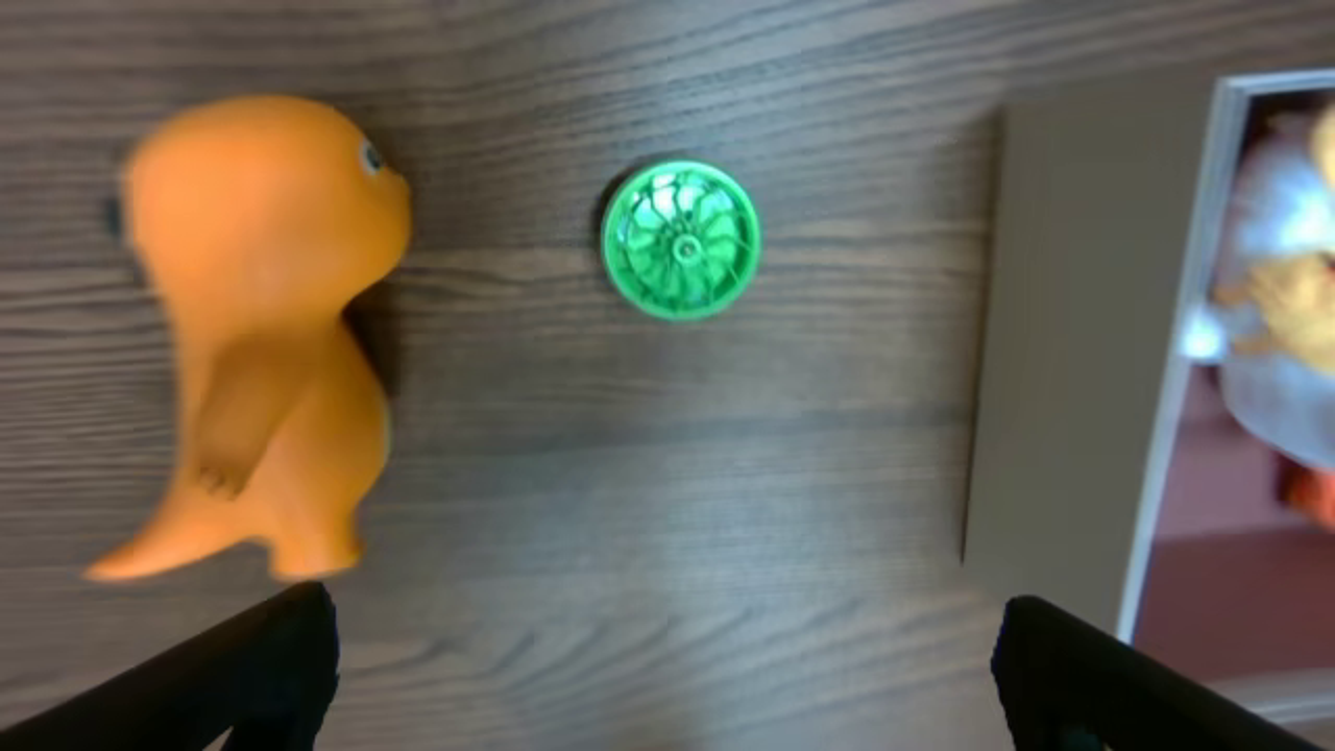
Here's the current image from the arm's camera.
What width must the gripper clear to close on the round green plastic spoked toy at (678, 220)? 5.0 centimetres
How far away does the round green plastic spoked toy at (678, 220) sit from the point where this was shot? 21.4 centimetres
